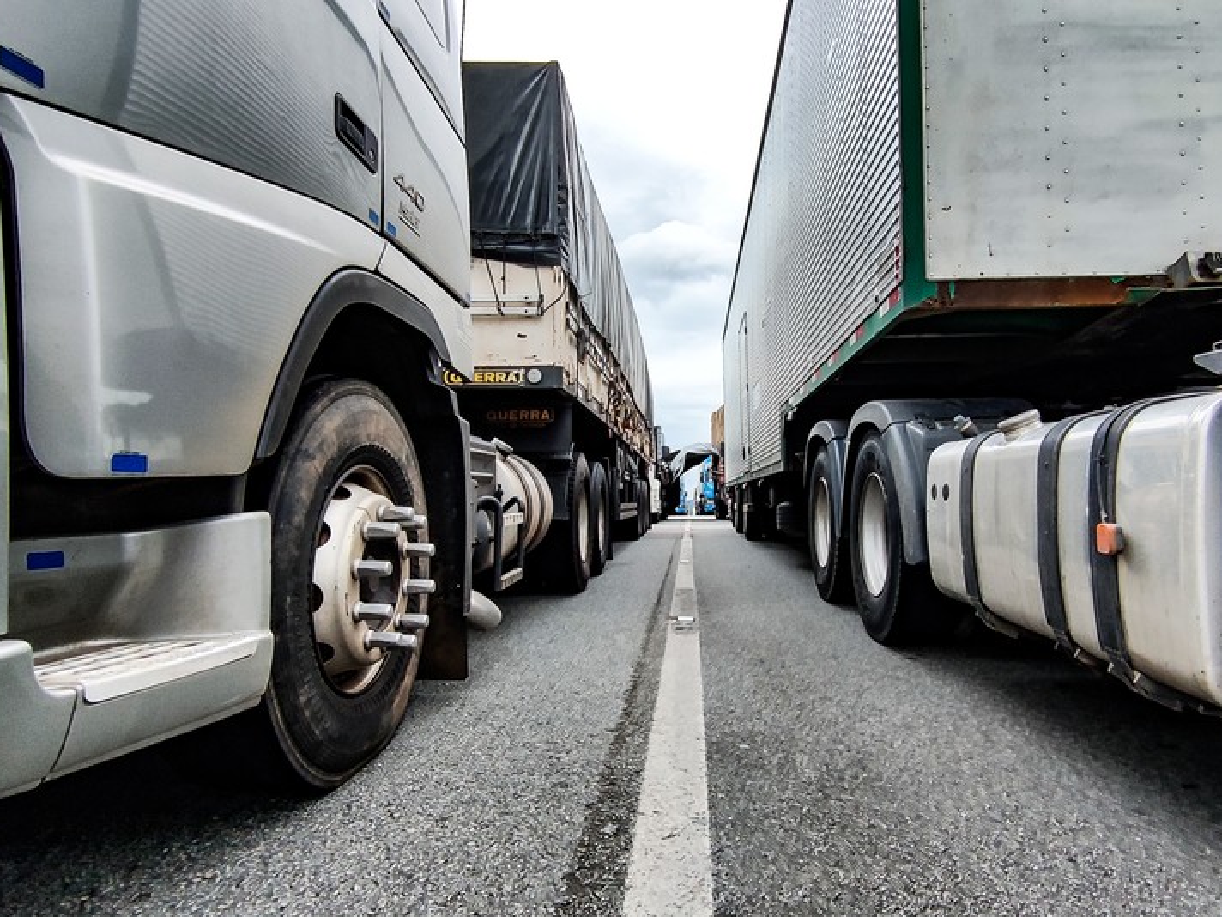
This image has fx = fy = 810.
Prompt: The length of the truck wheel located at x=344, y=582 is what in centimeters? Number only.
Response: 105

